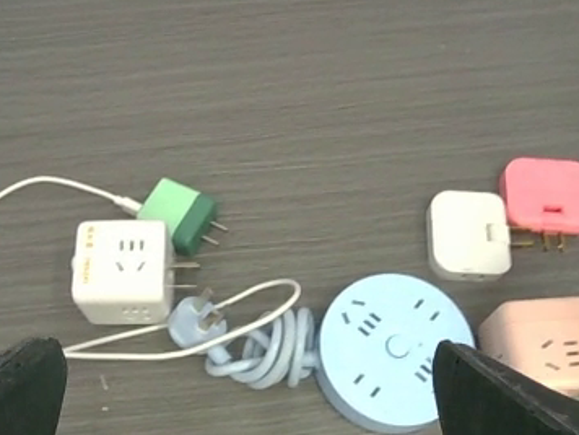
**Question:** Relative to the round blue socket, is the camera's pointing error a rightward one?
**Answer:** no

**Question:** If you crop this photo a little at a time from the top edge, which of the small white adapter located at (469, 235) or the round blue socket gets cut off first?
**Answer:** the small white adapter

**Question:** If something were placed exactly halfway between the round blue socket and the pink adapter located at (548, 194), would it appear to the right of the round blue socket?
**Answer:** yes

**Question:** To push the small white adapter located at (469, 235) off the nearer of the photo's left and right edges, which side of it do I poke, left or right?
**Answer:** left

